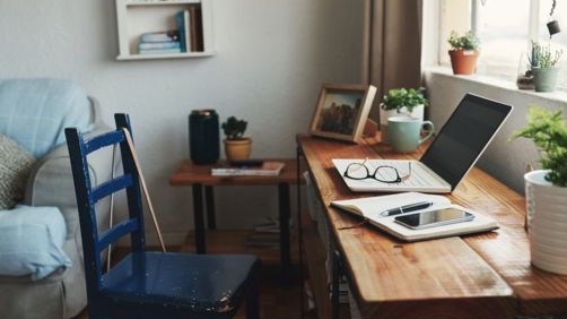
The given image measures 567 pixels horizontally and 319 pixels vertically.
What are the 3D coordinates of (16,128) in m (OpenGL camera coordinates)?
(-1.22, 0.14, -3.16)

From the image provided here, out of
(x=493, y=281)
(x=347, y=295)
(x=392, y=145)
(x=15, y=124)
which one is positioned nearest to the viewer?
(x=493, y=281)

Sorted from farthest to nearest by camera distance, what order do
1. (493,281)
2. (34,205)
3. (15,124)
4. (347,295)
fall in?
(15,124) > (34,205) > (347,295) > (493,281)

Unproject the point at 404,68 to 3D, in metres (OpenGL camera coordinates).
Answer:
(0.50, 0.38, -2.92)

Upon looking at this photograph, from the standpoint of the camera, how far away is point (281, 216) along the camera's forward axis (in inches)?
116

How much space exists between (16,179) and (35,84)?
647 mm

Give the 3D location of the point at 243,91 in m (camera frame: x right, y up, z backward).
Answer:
(-0.20, 0.34, -3.50)

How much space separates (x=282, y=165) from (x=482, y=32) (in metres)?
1.01

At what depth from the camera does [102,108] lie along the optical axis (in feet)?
11.4

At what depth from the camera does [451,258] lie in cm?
114

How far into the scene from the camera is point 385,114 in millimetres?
2346

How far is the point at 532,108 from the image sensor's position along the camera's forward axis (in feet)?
3.62

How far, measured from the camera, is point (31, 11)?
3.40 m

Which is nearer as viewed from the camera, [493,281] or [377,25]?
[493,281]

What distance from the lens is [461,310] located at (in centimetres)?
97

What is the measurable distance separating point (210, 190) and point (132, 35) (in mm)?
854

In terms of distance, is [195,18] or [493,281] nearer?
[493,281]

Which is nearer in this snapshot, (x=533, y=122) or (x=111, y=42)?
(x=533, y=122)

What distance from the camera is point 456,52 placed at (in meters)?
2.43

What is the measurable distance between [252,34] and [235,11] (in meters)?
0.14

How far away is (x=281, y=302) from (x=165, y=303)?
1.24m

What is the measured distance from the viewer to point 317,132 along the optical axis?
247 centimetres

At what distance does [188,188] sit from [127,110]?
505mm
